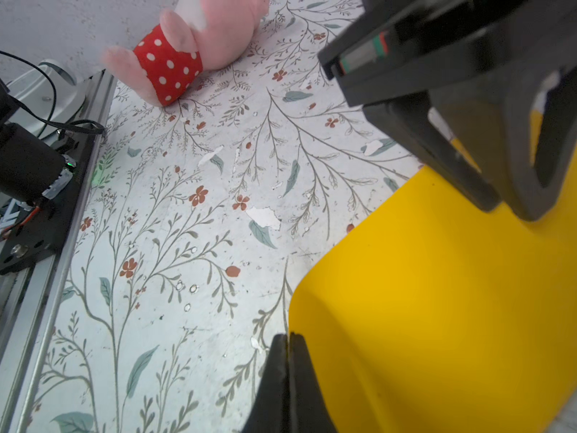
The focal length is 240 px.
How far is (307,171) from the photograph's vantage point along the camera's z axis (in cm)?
19.2

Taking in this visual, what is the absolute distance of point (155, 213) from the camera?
0.724 feet

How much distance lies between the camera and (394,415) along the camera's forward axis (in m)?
0.105

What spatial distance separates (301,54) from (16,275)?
36.4 centimetres

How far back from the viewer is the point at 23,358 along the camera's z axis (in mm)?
184

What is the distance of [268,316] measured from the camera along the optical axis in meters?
0.146

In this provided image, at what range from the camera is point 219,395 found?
0.133 meters

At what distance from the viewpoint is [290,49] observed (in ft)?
0.969

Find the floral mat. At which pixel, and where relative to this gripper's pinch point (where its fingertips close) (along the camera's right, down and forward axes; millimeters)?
(335, 195), offset (34, -63, 78)

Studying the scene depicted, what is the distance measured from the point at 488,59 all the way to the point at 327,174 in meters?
0.132

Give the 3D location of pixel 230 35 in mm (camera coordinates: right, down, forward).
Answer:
(-69, -202, 284)

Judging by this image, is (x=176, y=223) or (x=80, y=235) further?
(x=80, y=235)

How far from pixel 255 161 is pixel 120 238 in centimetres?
13.8

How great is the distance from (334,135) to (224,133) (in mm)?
117

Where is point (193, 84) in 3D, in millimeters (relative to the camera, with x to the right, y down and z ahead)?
(-129, -168, 326)

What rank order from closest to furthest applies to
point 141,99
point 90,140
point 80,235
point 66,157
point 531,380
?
point 531,380 → point 80,235 → point 66,157 → point 90,140 → point 141,99

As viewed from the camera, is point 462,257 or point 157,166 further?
point 157,166

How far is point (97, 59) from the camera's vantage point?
17.35 inches
